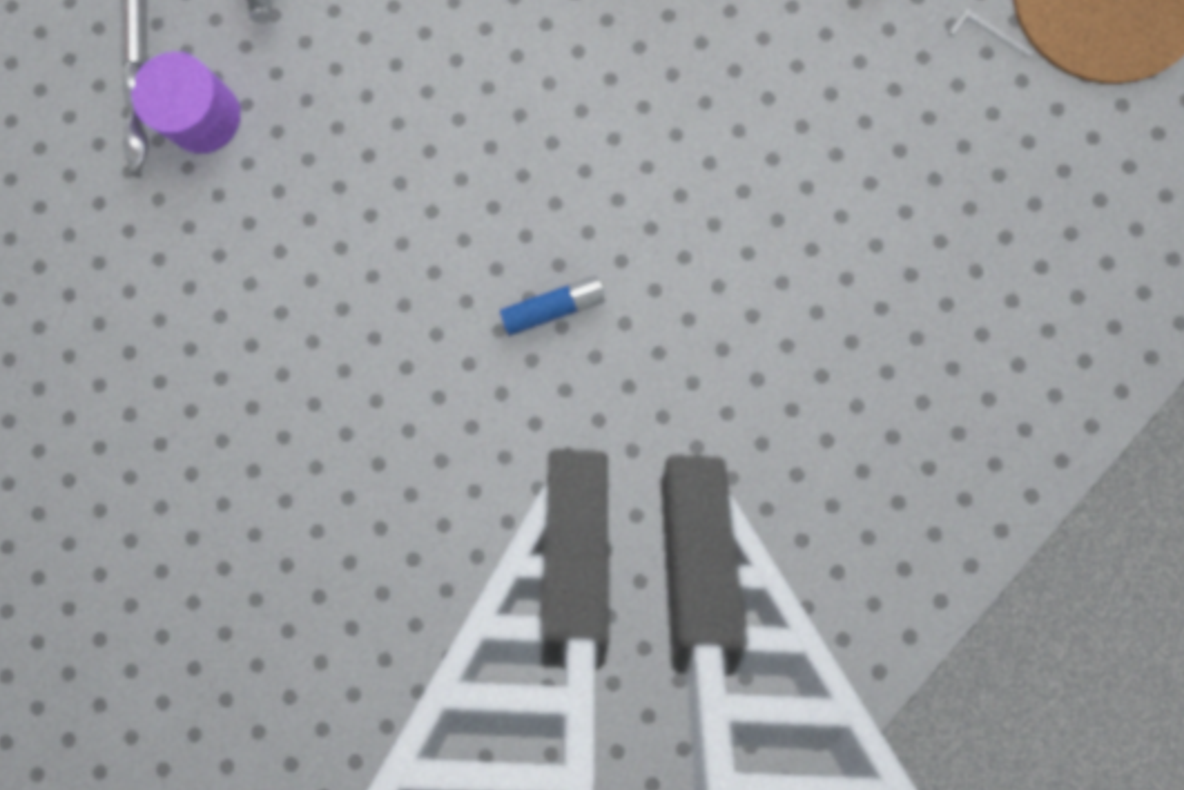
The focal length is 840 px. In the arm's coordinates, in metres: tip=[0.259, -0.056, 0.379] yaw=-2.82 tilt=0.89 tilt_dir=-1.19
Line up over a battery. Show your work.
Battery: pixel (551, 306)
Going straight down, the gripper lands at: (615, 451)
Offset right in the image ≈ -0.034 m
Offset up in the image ≈ 0.067 m
Image right, in the arm's axes = (cos(yaw), sin(yaw)) = (cos(-2.82), sin(-2.82)) = (-0.949, -0.316)
Image up, in the arm's axes = (-sin(yaw), cos(yaw)) = (0.316, -0.949)
Move = offset right × image right + offset up × image up = -0.034 × (-0.949, -0.316) + 0.067 × (0.316, -0.949) = (0.053, -0.053) m
Goal = tip + move = (0.259, -0.056) + (0.053, -0.053) = (0.312, -0.109) m
Length of the move = √(0.053² + (-0.053)²) = 0.075 m
Lined up before moving (within 0.02 m)? 0.075 ≥ 0.02, so no
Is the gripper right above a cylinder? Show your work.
Cylinder: pixel (186, 103)
Going straight down, the gripper lands at: (615, 451)
Offset right in the image ≈ -0.211 m
Offset up in the image ≈ 0.154 m
Image right, in the arm's axes = (cos(yaw), sin(yaw)) = (cos(-2.82), sin(-2.82)) = (-0.949, -0.316)
Image up, in the arm's axes = (-sin(yaw), cos(yaw)) = (0.316, -0.949)
Move = offset right × image right + offset up × image up = -0.211 × (-0.949, -0.316) + 0.154 × (0.316, -0.949) = (0.249, -0.079) m
Goal = tip + move = (0.259, -0.056) + (0.249, -0.079) = (0.508, -0.135) m
Length of the move = √(0.249² + (-0.079)²) = 0.261 m
Lined up (within 0.02 m)? 0.261 ≥ 0.02, so no
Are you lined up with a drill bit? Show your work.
Drill bit: pixel (130, 63)
Going straight down, the gripper lands at: (615, 451)
Offset right in the image ≈ -0.253 m
Offset up in the image ≈ 0.181 m
Image right, in the arm's axes = (cos(yaw), sin(yaw)) = (cos(-2.82), sin(-2.82)) = (-0.949, -0.316)
Image up, in the arm's axes = (-sin(yaw), cos(yaw)) = (0.316, -0.949)
Move = offset right × image right + offset up × image up = -0.253 × (-0.949, -0.316) + 0.181 × (0.316, -0.949) = (0.297, -0.092) m
Goal = tip + move = (0.259, -0.056) + (0.297, -0.092) = (0.556, -0.148) m
Length of the move = √(0.297² + (-0.092)²) = 0.311 m
Lined up (within 0.02 m)? 0.311 ≥ 0.02, so no
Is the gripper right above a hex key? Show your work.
Hex key: pixel (988, 30)
Going straight down, the gripper lands at: (615, 451)
Offset right in the image ≈ 0.173 m
Offset up in the image ≈ 0.216 m
Image right, in the arm's axes = (cos(yaw), sin(yaw)) = (cos(-2.82), sin(-2.82)) = (-0.949, -0.316)
Image up, in the arm's axes = (-sin(yaw), cos(yaw)) = (0.316, -0.949)
Move = offset right × image right + offset up × image up = 0.173 × (-0.949, -0.316) + 0.216 × (0.316, -0.949) = (-0.096, -0.260) m
Goal = tip + move = (0.259, -0.056) + (-0.096, -0.260) = (0.163, -0.316) m
Length of the move = √((-0.096)² + (-0.260)²) = 0.277 m
Lined up (within 0.02 m)? 0.277 ≥ 0.02, so no
